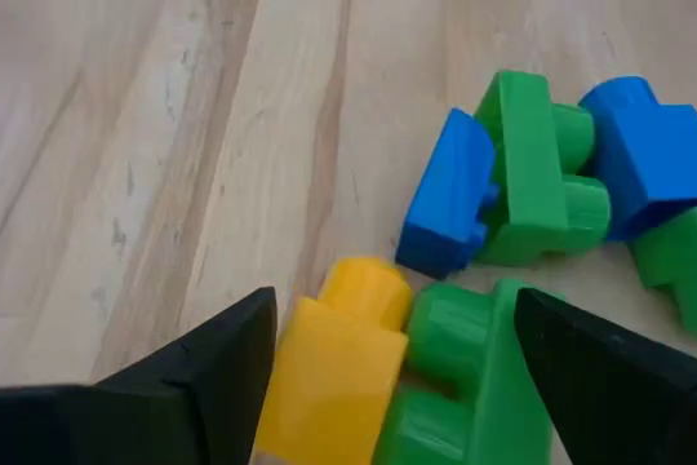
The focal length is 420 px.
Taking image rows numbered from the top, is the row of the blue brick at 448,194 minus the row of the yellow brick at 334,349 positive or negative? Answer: negative
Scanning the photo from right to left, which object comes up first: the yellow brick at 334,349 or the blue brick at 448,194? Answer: the blue brick
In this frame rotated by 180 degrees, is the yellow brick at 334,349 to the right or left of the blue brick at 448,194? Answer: right
